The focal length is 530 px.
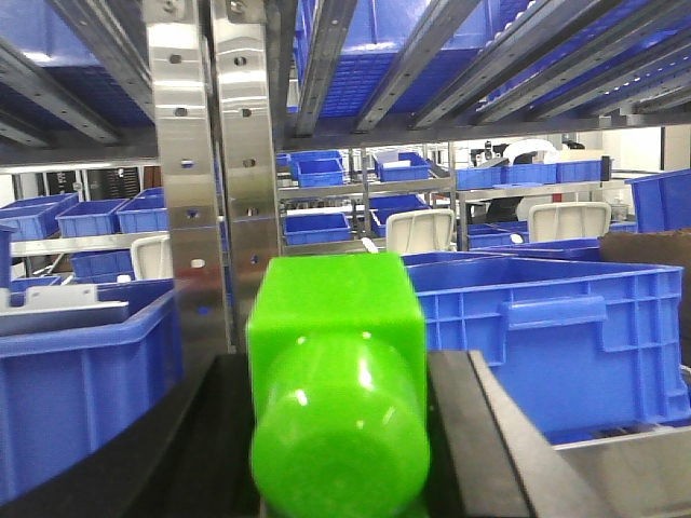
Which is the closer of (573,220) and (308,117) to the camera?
(308,117)

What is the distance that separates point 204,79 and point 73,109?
0.470 meters

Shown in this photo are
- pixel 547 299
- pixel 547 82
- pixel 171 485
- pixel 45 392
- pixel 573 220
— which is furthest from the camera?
pixel 573 220

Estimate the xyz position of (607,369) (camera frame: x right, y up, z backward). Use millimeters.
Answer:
(276, -137, -540)

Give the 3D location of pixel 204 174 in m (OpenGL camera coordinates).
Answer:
(-0.118, 0.055, -0.489)

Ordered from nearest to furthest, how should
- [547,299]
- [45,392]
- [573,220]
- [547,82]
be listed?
1. [45,392]
2. [547,299]
3. [547,82]
4. [573,220]

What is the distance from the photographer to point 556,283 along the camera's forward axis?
57.2 cm

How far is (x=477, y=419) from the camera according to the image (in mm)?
86

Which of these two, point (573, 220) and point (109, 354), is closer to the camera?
point (109, 354)

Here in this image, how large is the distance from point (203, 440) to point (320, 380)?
0.027 metres

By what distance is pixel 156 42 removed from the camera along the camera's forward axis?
473mm

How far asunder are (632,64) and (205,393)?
3.703ft

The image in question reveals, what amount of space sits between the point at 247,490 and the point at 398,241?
2.776 m

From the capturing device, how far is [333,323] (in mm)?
84

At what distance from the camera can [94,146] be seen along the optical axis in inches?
48.67

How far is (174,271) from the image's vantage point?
0.496 metres

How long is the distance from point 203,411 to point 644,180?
1254mm

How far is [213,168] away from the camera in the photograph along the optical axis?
19.32 inches

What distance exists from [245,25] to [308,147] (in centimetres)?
78.0

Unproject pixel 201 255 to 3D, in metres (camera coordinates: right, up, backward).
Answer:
(-0.123, -0.020, -0.495)

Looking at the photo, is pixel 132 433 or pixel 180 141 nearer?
pixel 132 433

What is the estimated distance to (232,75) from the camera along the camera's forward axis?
19.48 inches

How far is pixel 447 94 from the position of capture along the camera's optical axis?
1.093 m
